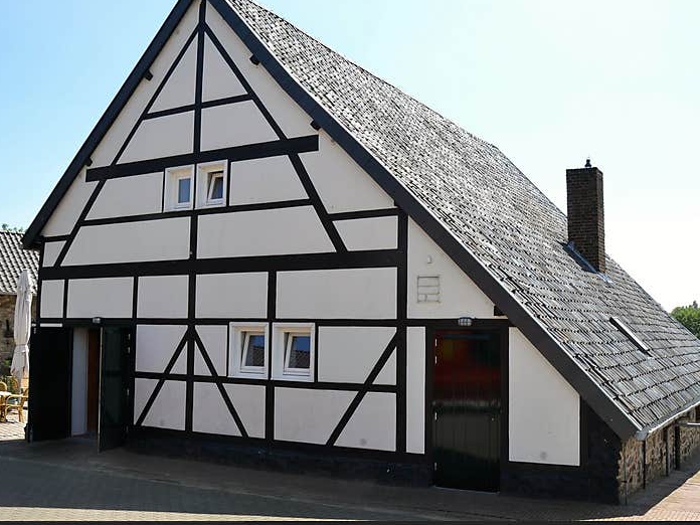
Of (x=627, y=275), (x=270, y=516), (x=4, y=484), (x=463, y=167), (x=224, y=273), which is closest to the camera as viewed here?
(x=270, y=516)

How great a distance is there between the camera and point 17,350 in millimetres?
17334

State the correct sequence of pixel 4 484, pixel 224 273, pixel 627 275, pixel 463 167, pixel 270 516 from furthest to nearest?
pixel 627 275
pixel 463 167
pixel 224 273
pixel 4 484
pixel 270 516

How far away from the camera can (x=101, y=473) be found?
1129 centimetres

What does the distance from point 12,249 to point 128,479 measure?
1839 centimetres

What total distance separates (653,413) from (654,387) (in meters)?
1.17

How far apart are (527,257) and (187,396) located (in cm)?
585

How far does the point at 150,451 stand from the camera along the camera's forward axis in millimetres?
12753

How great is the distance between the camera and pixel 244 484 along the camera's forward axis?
34.4 ft

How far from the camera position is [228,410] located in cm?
1192

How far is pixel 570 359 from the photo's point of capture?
885cm

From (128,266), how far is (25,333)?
517 cm

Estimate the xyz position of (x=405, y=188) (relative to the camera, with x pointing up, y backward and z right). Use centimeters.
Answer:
(99, -1025, 75)

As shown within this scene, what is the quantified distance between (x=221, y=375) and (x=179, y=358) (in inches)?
38.6

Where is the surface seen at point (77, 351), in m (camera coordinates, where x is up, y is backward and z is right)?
(-1.69, -14.58, -5.16)

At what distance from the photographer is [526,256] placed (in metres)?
11.8

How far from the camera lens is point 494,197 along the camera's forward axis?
1429 centimetres

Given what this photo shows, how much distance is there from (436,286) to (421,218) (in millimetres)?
916

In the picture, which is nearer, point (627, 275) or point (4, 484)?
point (4, 484)

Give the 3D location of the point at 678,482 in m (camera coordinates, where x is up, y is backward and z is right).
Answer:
(-3.20, -11.13, 4.78)

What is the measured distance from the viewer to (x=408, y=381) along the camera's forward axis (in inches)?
404

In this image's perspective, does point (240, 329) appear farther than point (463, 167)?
No

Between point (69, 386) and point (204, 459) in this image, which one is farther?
point (69, 386)
